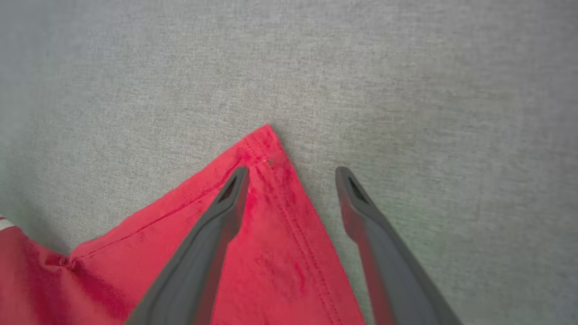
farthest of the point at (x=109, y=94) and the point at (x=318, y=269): the point at (x=109, y=94)
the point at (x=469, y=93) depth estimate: 11.5cm
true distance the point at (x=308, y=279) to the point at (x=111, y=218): 15.8cm
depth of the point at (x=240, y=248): 13.9cm
